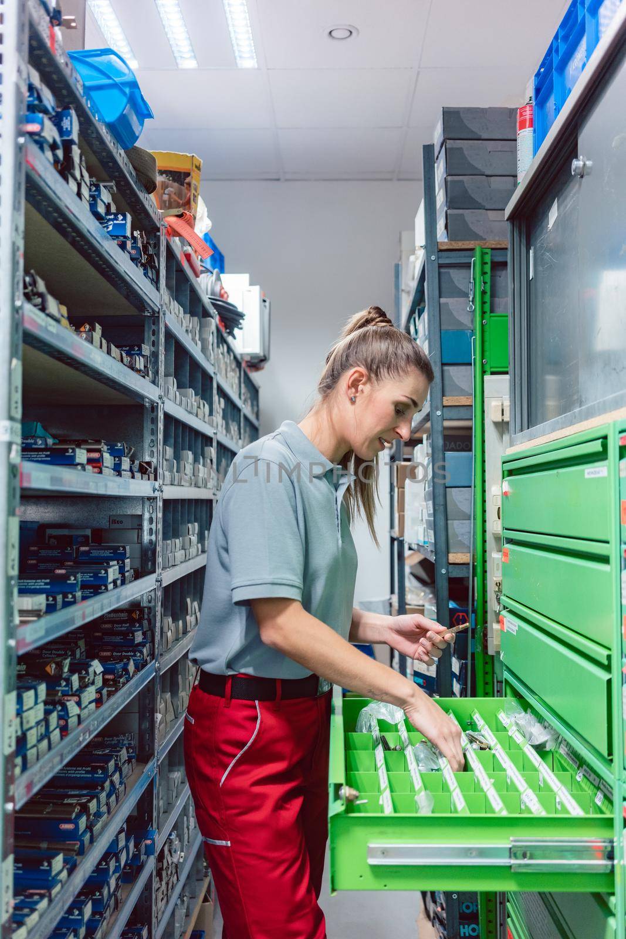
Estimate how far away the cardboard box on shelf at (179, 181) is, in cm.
295.5
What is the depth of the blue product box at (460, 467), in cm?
281.4
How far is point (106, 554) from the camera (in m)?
1.74
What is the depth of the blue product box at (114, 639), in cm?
194.5
